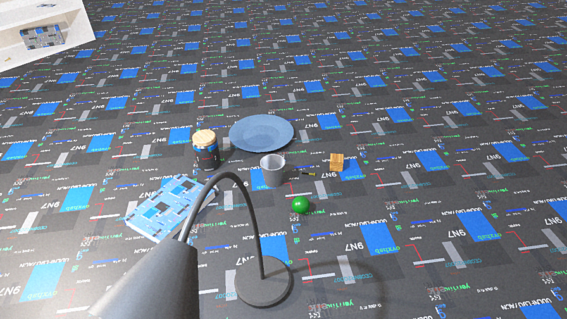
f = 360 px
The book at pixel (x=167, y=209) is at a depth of 94.9cm.
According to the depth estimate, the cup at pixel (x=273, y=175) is 99.9cm from the camera.
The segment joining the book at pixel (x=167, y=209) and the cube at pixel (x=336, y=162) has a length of 49.0cm.
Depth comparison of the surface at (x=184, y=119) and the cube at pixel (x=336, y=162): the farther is the surface at (x=184, y=119).
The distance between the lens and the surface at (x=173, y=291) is 35.4cm.
